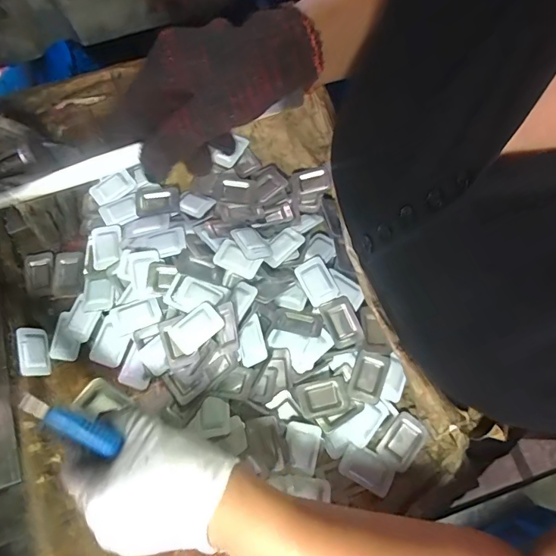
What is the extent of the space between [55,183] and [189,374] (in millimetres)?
174

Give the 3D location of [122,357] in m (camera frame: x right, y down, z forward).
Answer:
(-0.131, 0.067, 0.357)

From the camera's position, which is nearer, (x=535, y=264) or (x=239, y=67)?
(x=535, y=264)

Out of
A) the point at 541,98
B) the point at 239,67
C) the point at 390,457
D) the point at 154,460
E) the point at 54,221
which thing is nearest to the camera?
the point at 541,98

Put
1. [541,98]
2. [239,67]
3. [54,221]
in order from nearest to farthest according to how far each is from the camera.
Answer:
1. [541,98]
2. [239,67]
3. [54,221]

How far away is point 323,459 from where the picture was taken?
0.332 m

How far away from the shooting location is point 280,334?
34.7 cm

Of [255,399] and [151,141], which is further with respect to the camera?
[255,399]

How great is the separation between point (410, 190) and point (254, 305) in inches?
6.10

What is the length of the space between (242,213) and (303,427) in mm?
194

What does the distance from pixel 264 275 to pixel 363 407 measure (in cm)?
13.6

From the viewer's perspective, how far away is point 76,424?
0.881 feet

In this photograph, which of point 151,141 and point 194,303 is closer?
point 151,141

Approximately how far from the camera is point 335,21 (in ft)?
1.043

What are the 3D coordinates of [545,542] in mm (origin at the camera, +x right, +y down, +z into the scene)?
(158, 157, 251)

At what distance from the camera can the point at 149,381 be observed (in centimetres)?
35.1

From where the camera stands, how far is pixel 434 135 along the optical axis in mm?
237

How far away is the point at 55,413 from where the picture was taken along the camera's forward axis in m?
0.264

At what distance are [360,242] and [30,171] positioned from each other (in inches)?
11.77

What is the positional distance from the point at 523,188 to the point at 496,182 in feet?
0.045

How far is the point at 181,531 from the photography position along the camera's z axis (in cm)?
25.9

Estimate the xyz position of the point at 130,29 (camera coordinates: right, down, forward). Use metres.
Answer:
(-0.200, -0.337, 0.576)

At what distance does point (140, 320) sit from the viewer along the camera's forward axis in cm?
36.3
